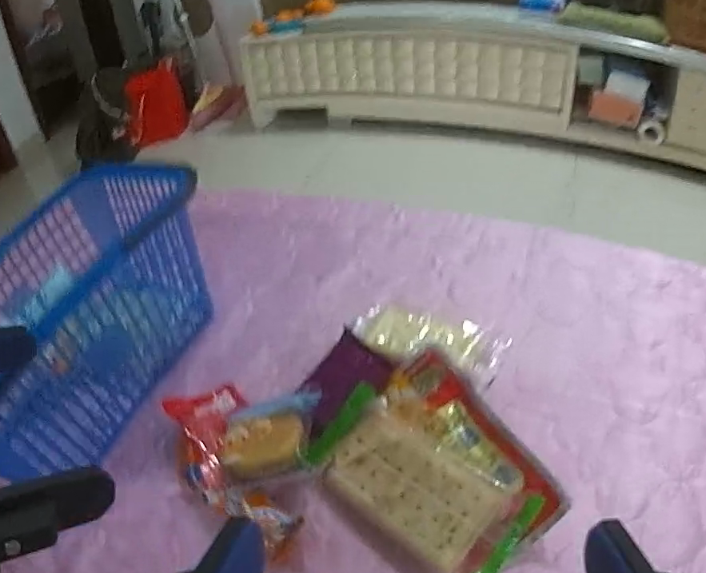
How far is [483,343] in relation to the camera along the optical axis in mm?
338

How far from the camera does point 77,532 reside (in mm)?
272

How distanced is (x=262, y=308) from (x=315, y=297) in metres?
0.044

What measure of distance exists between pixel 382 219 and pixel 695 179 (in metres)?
1.314

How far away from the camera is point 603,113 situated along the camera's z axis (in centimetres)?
128.5

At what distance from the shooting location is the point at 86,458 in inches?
11.59

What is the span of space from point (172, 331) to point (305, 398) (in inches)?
4.77

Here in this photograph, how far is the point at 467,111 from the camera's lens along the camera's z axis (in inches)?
57.17

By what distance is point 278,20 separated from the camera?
59.59 inches

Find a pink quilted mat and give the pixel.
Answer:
(661, 409)

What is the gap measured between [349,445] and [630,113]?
141.0 cm

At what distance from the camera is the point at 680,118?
1.169 m

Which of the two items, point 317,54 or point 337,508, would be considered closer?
point 337,508

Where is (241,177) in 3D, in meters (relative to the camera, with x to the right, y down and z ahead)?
(-0.359, -0.358, 1.521)

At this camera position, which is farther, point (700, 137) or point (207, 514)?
point (700, 137)

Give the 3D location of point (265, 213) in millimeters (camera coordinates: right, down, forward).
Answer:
(-91, -77, 503)

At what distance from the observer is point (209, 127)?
190.8 cm

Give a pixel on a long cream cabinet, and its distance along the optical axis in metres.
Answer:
(406,69), 1.433 metres

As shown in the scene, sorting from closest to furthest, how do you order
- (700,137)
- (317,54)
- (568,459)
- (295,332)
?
(568,459) → (295,332) → (700,137) → (317,54)
